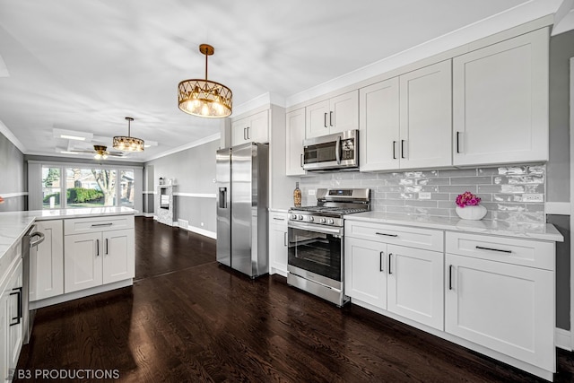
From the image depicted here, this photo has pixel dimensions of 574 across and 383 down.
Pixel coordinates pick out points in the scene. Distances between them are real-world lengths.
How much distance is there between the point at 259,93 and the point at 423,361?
3431 mm

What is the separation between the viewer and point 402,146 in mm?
2543

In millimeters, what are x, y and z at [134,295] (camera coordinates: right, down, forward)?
(-1793, 1220, 2906)

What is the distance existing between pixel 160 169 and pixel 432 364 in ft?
31.6

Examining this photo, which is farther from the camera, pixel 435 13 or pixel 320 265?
pixel 320 265

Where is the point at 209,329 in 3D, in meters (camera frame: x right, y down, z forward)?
(-0.69, 1.23, 2.21)

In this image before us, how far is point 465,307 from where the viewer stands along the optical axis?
188 centimetres

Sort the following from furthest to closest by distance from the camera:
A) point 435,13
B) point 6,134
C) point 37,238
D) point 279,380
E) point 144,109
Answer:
point 6,134, point 144,109, point 37,238, point 435,13, point 279,380

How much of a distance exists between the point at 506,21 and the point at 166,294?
164 inches

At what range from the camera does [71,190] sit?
30.9 feet

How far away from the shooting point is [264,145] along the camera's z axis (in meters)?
3.54

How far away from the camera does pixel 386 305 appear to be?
2334 mm

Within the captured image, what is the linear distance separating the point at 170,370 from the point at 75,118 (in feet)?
16.6

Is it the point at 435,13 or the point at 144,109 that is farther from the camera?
the point at 144,109

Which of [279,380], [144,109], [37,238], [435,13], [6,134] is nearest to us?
[279,380]

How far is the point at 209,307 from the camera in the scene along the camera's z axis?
2625mm

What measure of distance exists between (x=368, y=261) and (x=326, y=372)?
3.57 feet

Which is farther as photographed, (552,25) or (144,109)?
(144,109)

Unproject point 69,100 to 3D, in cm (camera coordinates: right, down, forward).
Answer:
(-327, -137, 372)

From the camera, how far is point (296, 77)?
3037 millimetres

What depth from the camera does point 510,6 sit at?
1875 mm

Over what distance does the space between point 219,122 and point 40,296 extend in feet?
11.9

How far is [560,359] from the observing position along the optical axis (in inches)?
71.2
